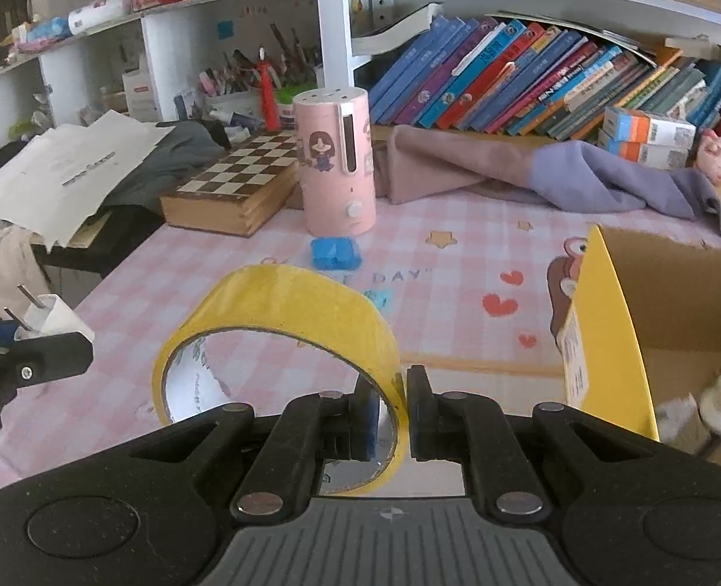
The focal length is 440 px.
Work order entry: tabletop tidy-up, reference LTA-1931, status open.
Please tell me the depth of point (623, 20) as seen from the camera. Tell me briefly.

23.2in or so.

Point (626, 341) and point (375, 163): how much farther off is the second one? Tell me briefly.

Looks like 15.9in.

Of point (290, 300) and the yellow cardboard box at (610, 344), which lies nearer to the camera? Answer in a sentence.

I'd say point (290, 300).

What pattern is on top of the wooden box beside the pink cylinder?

It has a checkered pattern of dark and light squares.

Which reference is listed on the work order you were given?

The work order's reference is LTA-1931.

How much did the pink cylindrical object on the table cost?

Can't tell from the photo.

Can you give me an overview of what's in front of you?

My gripper is at a roll of yellow tape above a table with a pink patterned cover. Around it are a yellow box, a pink cylinder, a chessboard box and a small blue object. Behind them are a bunched-up cloth and a row of books, with cluttered shelves to the left.

